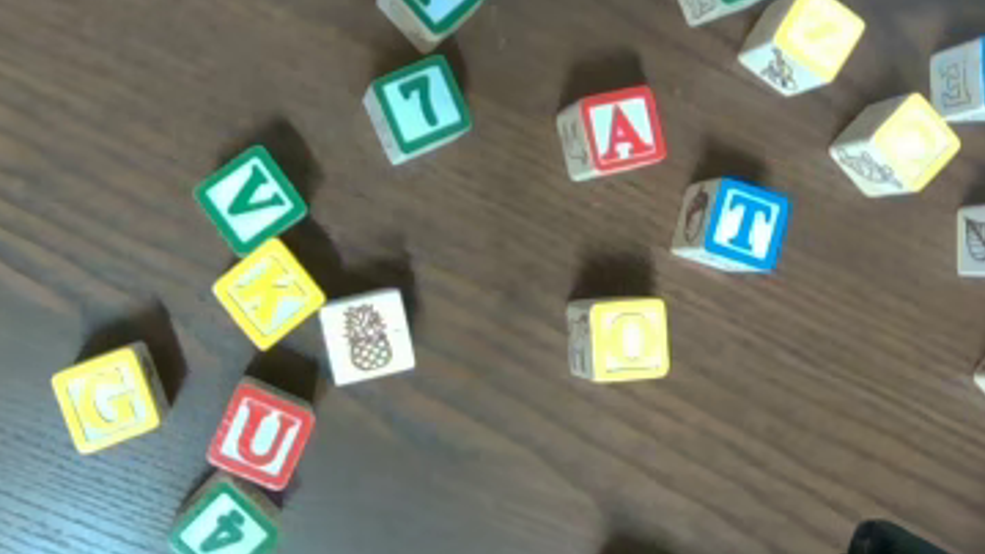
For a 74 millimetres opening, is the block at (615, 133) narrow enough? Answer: yes
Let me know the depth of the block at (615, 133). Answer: around 33.9 centimetres
